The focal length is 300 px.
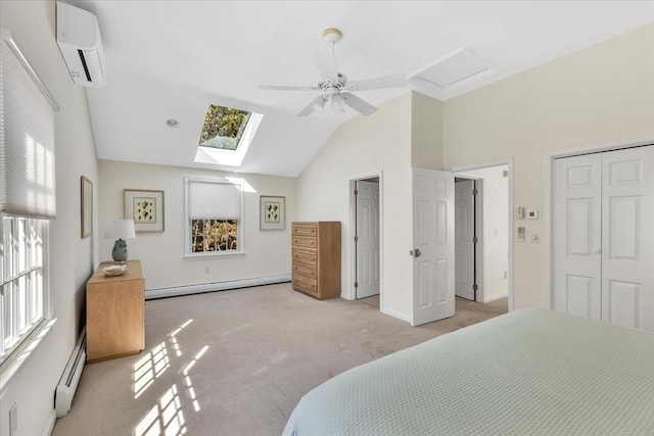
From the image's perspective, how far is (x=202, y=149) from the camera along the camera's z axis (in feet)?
17.6

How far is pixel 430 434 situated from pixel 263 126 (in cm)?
460

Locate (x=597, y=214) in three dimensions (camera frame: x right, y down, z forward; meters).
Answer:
(2.50, -0.03, 2.79)

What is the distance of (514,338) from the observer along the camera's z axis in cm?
156

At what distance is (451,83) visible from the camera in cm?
370

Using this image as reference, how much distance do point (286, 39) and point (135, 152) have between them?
11.2 feet

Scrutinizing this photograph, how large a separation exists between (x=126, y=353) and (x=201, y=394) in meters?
1.17

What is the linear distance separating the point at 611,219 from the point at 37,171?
4.27 meters

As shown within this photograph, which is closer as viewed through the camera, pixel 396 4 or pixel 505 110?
pixel 396 4

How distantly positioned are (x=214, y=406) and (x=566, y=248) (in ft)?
11.3

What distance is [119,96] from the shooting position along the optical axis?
3691mm

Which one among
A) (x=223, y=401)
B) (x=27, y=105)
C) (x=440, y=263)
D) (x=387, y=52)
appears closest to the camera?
(x=27, y=105)

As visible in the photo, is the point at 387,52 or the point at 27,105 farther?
the point at 387,52

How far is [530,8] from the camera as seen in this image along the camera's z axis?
91.0 inches

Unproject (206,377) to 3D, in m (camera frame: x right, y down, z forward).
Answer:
(-1.00, 1.33, 2.52)

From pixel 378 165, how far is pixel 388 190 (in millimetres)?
417

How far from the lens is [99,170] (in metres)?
4.75

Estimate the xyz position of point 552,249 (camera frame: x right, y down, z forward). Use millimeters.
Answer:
(2285, 321, 3055)

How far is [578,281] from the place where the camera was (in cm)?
291

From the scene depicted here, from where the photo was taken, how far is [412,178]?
3736 mm

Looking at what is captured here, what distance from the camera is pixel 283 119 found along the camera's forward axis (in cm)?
472

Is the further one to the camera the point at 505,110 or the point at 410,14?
the point at 505,110

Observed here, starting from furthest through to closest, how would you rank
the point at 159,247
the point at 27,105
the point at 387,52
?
the point at 159,247 > the point at 387,52 > the point at 27,105
